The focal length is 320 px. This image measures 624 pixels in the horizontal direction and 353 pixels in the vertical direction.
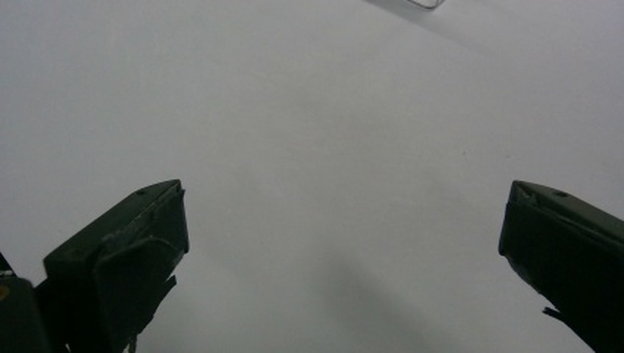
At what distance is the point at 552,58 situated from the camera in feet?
0.756

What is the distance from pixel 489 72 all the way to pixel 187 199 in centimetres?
21.5

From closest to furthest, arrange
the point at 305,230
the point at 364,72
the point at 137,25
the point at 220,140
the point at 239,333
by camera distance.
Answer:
1. the point at 239,333
2. the point at 305,230
3. the point at 220,140
4. the point at 364,72
5. the point at 137,25

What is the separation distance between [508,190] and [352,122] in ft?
0.317

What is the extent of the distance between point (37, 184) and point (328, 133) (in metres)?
0.167

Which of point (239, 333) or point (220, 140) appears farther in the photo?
point (220, 140)

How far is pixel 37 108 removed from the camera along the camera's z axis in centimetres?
20.2

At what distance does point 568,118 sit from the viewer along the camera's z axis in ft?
0.667

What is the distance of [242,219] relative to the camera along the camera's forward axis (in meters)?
0.168

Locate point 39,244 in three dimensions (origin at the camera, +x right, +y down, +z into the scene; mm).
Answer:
(-138, 35, 161)

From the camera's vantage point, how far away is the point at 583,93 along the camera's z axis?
0.701 feet

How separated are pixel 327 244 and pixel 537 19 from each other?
0.821ft

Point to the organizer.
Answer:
[429,5]

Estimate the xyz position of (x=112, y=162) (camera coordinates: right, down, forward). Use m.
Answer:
(-0.115, -0.008, 0.184)

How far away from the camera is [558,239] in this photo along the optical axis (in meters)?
0.069

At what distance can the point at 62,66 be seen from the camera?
220 millimetres

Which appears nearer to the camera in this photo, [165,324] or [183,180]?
[165,324]

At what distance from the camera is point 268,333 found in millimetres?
143
